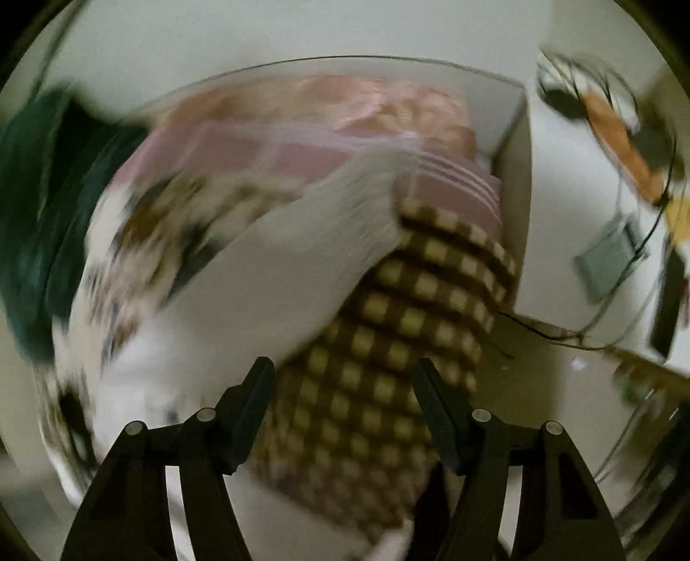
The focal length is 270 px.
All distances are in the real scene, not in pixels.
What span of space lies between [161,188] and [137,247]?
0.191 ft

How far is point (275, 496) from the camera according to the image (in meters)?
0.15

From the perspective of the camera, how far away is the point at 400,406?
0.13 m

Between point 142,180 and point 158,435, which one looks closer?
point 158,435

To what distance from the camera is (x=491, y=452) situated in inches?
1.95

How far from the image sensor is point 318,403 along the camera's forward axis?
0.14 meters

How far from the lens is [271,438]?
0.486 ft

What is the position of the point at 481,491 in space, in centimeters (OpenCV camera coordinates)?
(3.0, 4.3, 3.9)

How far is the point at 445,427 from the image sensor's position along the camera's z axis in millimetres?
69

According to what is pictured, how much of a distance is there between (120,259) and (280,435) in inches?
9.05

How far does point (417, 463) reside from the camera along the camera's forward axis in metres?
0.13

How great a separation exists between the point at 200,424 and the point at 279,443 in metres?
0.10

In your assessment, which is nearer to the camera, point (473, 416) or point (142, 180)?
point (473, 416)

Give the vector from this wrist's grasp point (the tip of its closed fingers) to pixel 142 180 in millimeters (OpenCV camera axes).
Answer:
(-204, -150, 66)

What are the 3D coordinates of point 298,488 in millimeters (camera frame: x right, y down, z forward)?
(-30, 134, 143)

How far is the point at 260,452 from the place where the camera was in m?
0.15

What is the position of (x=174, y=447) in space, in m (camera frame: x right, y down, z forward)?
(-0.047, 0.043, 0.053)

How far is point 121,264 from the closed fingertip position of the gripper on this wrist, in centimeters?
24.4

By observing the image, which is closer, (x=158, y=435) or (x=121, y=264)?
(x=158, y=435)

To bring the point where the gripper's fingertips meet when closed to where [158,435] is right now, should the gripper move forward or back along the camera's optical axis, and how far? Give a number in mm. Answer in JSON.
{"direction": "back", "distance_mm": 72}

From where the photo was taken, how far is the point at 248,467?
15.2 centimetres

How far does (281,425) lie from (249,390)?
0.261 feet

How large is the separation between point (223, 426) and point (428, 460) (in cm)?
12.0

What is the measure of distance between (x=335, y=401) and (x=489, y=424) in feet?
0.31

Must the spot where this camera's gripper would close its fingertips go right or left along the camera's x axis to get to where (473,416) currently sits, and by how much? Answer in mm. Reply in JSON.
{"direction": "right", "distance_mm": 37}
